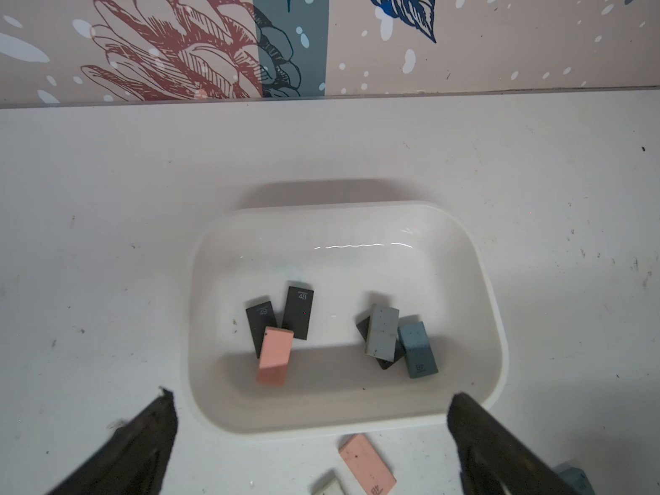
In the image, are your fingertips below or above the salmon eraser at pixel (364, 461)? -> The fingertips appear above the salmon eraser at pixel (364, 461) in the image.
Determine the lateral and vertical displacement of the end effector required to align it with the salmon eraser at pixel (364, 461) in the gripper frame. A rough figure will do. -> It's 5 centimetres right and 17 centimetres down in the gripper's frame.
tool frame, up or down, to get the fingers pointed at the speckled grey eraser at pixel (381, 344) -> The gripper should go down.
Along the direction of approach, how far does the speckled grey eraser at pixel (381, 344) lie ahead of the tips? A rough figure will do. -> 13 centimetres.
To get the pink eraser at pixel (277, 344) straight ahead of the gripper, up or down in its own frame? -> For pointing at the pink eraser at pixel (277, 344), the required vertical shift in the gripper's frame is down.
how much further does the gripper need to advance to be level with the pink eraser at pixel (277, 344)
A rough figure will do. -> 12 centimetres.
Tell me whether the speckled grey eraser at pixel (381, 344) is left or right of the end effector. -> Right.
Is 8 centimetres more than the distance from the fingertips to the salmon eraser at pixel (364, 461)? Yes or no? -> No.
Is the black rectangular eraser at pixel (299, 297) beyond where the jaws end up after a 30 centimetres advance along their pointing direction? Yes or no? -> No.
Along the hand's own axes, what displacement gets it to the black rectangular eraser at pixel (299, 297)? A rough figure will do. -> 1 centimetre left, 8 centimetres down, 16 centimetres forward.
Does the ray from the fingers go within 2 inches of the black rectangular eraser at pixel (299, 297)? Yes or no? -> No.
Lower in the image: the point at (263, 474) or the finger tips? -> The point at (263, 474) is lower in the image.
